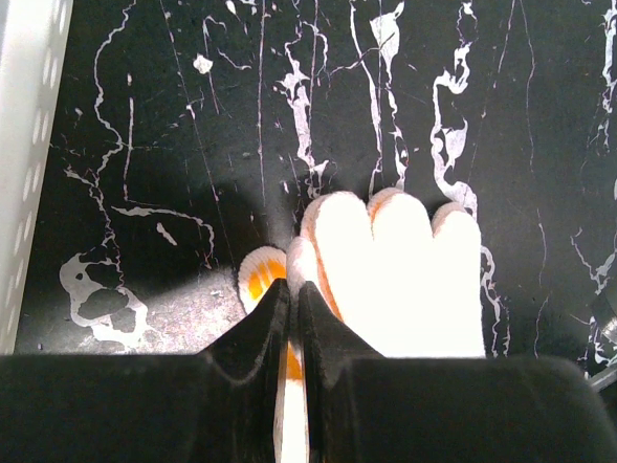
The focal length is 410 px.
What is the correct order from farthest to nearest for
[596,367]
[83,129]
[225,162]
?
1. [596,367]
2. [225,162]
3. [83,129]

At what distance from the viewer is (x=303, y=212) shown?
17.9 cm

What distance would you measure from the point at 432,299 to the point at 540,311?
117 mm

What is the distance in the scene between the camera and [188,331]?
0.169 metres

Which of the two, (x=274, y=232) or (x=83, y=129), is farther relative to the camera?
(x=274, y=232)

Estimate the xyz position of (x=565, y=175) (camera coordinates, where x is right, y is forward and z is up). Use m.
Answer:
(0.149, 0.242, 0.033)

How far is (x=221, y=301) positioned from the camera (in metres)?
0.173

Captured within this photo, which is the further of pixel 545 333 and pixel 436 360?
pixel 545 333

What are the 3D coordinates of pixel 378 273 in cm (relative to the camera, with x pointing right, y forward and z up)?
(2.9, 17.3, -1.8)

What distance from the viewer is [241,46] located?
0.505 ft

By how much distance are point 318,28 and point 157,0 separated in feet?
0.201

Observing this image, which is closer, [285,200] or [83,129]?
[83,129]

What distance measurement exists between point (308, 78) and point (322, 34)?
0.018 meters

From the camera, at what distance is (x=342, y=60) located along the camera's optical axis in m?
0.171

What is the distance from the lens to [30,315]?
0.144 m

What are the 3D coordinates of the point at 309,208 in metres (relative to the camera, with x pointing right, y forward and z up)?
(0.000, 0.173, 0.009)

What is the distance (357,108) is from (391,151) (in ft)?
0.086

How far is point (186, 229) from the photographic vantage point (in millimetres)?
160

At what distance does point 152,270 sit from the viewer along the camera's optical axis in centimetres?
15.8

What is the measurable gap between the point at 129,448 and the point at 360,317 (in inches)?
5.90

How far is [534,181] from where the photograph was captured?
0.764 ft

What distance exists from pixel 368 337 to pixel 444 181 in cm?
8.7

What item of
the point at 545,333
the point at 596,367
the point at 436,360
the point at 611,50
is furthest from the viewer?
the point at 596,367
